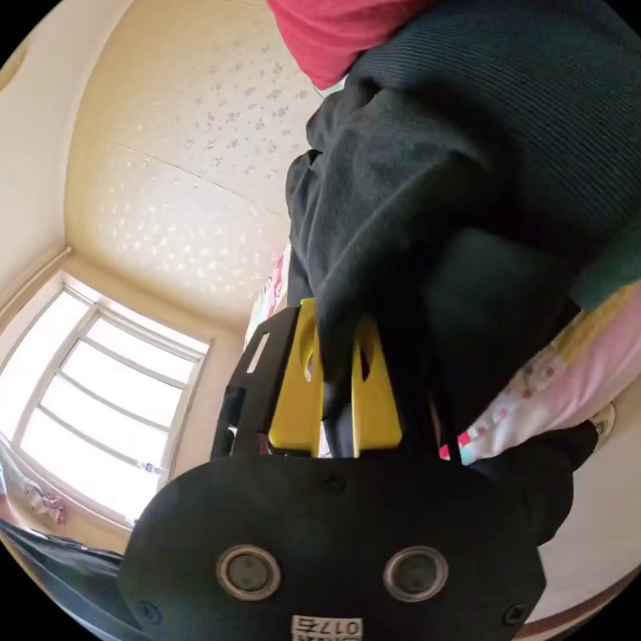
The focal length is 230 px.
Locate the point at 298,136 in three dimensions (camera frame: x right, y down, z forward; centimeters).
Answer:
(-16.8, -122.9, 122.8)

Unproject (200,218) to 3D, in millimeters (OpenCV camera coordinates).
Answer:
(-980, -798, 1584)

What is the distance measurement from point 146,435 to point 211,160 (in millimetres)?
2167

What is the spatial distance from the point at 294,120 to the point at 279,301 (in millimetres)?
1219

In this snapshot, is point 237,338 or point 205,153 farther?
point 237,338

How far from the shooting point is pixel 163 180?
134.5cm

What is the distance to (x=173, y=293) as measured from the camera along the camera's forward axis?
204.0 cm

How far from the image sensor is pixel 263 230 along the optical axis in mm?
1677

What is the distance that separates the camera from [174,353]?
6.737ft

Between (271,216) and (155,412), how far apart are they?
1.890 meters

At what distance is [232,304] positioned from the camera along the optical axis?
215.0 cm

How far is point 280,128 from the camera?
3.887 feet

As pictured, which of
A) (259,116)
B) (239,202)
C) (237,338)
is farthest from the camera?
(237,338)

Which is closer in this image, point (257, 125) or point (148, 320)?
point (257, 125)

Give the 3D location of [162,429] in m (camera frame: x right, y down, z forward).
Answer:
(-1.294, 0.901, 1.505)

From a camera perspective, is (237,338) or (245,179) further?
(237,338)

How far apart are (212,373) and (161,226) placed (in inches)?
54.08

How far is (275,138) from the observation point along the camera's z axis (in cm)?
122.9

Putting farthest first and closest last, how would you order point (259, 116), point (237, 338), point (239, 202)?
point (237, 338), point (239, 202), point (259, 116)

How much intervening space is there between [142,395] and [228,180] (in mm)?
1914

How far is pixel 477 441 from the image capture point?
0.176m

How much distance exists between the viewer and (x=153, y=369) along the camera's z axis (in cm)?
182.7

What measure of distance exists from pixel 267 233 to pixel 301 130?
818 millimetres
